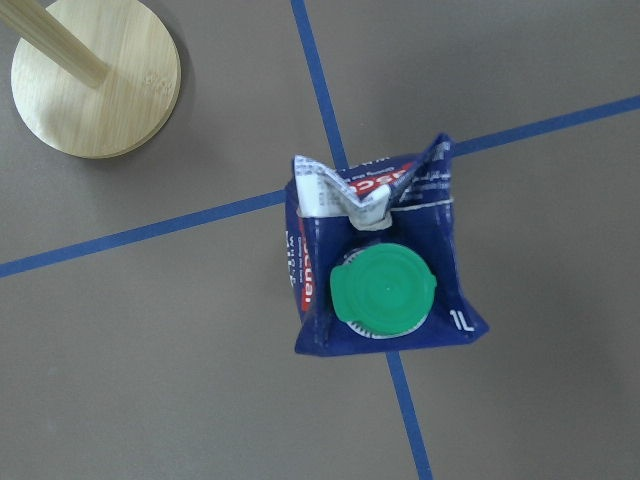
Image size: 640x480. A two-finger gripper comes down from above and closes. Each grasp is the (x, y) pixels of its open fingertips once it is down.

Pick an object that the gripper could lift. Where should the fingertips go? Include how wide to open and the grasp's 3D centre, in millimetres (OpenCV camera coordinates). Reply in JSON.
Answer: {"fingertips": [[278, 260], [468, 241]], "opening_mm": 74, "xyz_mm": [20, 3, 180]}

